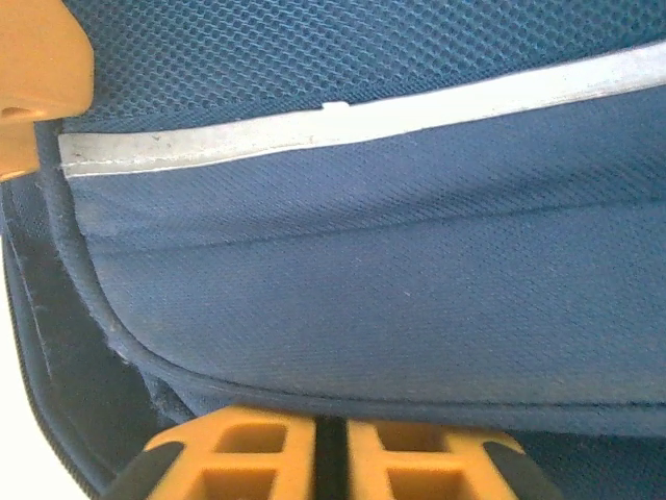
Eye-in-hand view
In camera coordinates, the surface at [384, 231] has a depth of 7.3 cm.
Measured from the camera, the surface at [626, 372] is 6.1 cm away.
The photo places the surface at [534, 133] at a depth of 6.7 cm.
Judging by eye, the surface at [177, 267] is 8.2 cm from the camera.
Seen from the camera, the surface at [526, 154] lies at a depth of 6.7 cm.
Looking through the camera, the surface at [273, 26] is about 7.5 cm away.
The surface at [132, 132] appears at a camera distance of 8.3 cm.
